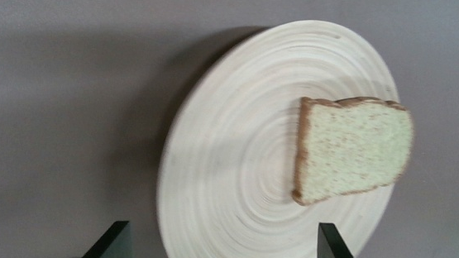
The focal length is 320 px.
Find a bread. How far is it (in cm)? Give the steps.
Position in the image: (355, 141)
Edge pixels: (352, 98), (352, 193)
Apparent span = 193 - 98 = 95 px
Physical span ≈ 11.0 cm
Depth = focal length × physical span / apparent span = 320 × 11.0 / 95 = 37.1 cm
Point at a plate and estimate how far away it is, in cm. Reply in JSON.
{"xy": [239, 241], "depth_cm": 32.7}
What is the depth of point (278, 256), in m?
0.358
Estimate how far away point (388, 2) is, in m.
0.397
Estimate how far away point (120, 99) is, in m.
0.258
